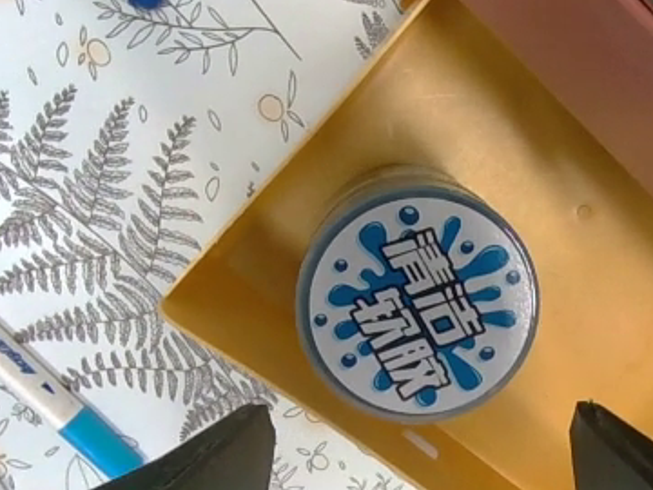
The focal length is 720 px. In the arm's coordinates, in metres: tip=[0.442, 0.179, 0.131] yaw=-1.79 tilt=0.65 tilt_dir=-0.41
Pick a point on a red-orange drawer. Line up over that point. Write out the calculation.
Red-orange drawer: at (614, 60)
Going straight down, the gripper lands at: (398, 362)
Offset right in the picture ≈ 0.032 m
Offset up in the picture ≈ 0.071 m
Picture right, in the arm's axes = (cos(yaw), sin(yaw)) = (cos(-1.79), sin(-1.79)) = (-0.217, -0.976)
Picture up, in the arm's axes = (-sin(yaw), cos(yaw)) = (0.976, -0.217)
Move = offset right × picture right + offset up × picture up = 0.032 × (-0.217, -0.976) + 0.071 × (0.976, -0.217) = (0.062, -0.047) m
Goal = tip + move = (0.442, 0.179) + (0.062, -0.047) = (0.504, 0.132) m
Distance to move = √(0.062² + (-0.047)²) = 0.078 m
Lined up before the move (within 0.02 m)? 0.078 ≥ 0.02, so no
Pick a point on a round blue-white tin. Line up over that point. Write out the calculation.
Round blue-white tin: at (416, 282)
Going straight down, the gripper lands at: (398, 362)
Offset right in the picture ≈ 0.004 m
Offset up in the picture ≈ 0.022 m
Picture right, in the arm's axes = (cos(yaw), sin(yaw)) = (cos(-1.79), sin(-1.79)) = (-0.217, -0.976)
Picture up, in the arm's axes = (-sin(yaw), cos(yaw)) = (0.976, -0.217)
Move = offset right × picture right + offset up × picture up = 0.004 × (-0.217, -0.976) + 0.022 × (0.976, -0.217) = (0.021, -0.009) m
Goal = tip + move = (0.442, 0.179) + (0.021, -0.009) = (0.463, 0.170) m
Distance to move = √(0.021² + (-0.009)²) = 0.023 m
Lined up before the move (within 0.02 m)? 0.023 ≥ 0.02, so no
